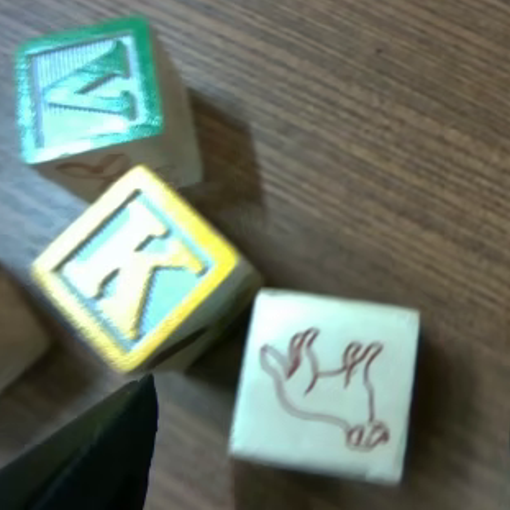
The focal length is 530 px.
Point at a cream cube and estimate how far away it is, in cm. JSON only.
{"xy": [330, 348], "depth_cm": 9.4}
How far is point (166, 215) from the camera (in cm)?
10.2
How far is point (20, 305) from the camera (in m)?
0.12
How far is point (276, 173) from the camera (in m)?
0.14
